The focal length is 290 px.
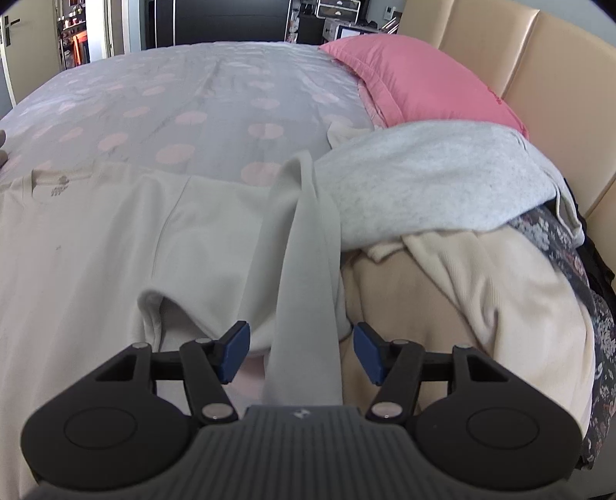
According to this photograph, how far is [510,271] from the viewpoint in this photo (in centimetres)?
16.1

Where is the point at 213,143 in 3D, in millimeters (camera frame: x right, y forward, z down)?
(-168, 483, -216)

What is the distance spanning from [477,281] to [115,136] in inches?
25.94

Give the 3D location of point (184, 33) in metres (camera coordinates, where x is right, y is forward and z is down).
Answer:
(-0.951, 1.607, -1.805)

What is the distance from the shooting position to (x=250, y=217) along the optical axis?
333 mm

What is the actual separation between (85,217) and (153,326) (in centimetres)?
22.1

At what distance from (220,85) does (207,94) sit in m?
0.081

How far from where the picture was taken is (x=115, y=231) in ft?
1.033

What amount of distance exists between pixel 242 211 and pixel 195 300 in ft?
0.438

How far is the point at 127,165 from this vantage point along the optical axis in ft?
1.361

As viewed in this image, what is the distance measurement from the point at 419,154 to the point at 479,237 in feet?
0.347

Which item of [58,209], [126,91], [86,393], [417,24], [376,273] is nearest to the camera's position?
[86,393]

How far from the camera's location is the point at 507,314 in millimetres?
145

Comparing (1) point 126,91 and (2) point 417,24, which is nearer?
(1) point 126,91

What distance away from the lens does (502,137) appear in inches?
9.65

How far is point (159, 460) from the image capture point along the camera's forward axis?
39 mm

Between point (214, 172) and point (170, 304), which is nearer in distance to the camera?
point (170, 304)

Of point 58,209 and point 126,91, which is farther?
point 126,91

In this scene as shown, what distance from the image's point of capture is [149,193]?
1.194 ft

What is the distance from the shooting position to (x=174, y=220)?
1.088 feet

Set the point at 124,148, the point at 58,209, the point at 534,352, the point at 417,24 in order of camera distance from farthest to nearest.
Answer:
the point at 417,24 > the point at 124,148 > the point at 58,209 > the point at 534,352

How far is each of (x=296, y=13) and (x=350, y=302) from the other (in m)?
2.538

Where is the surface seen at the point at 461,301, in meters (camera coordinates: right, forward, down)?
(0.098, 0.161, 0.026)
